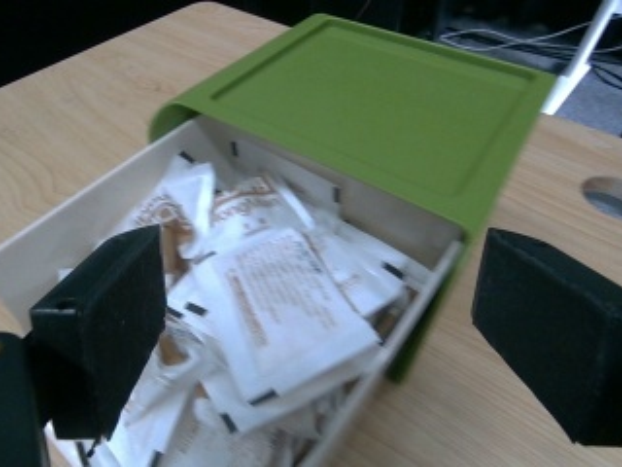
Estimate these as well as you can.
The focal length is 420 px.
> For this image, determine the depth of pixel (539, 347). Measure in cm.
It's roughly 8.2 cm from the lens.
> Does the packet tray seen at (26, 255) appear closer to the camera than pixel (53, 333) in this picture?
nope
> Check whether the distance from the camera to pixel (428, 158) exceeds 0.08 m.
yep
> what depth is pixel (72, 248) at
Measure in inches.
6.8 in, roughly.
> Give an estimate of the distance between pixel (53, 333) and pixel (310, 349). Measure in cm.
Approximately 9.4 cm.
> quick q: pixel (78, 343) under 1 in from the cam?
nope
